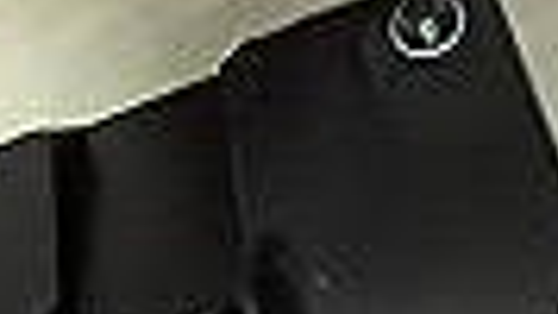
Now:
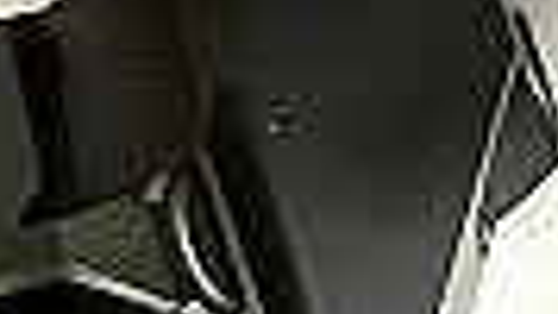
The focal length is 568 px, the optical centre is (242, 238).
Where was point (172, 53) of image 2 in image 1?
[218, 190]
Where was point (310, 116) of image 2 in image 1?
[363, 276]
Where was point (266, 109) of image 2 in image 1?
[316, 262]
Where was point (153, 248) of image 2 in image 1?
out of view
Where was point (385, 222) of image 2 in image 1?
out of view
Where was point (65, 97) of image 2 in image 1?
[97, 215]
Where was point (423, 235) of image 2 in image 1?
out of view
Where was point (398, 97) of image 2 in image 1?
[459, 270]
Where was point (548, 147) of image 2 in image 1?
out of view
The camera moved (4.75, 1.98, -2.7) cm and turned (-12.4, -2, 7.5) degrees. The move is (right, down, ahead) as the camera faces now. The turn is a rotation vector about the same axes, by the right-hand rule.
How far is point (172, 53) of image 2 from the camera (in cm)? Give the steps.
In image 1: (218, 190)
Lens distortion: small
Corrected for the turn = (218, 190) rotated by (12.4, 2, -7.5) degrees = (223, 65)
Parallax in x = 223 − 172 = 51 px
Pixels from centre = 223 − 242 = -19 px
Depth = (focal length × move right − pixels from centre × move ahead) ÷ parallax = (568 × 4.75 − (-19) × (-2.7)) ÷ 51 = (2698 − 51.3) ÷ 51 = 2646.7 ÷ 51 = 51.9 cm
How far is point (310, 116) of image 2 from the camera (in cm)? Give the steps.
In image 1: (363, 276)
Lens distortion: small
Corrected for the turn = (363, 276) rotated by (12.4, 2, -7.5) degrees = (381, 135)
Parallax in x = 381 − 310 = 71 px
Pixels from centre = 381 − 242 = 139 px
Depth = (focal length × move right − pixels from centre × move ahead) ÷ parallax = (568 × 4.75 − 139 × (-2.7)) ÷ 71 = (2698 − (-375.3)) ÷ 71 = 3073.3 ÷ 71 = 43.3 cm
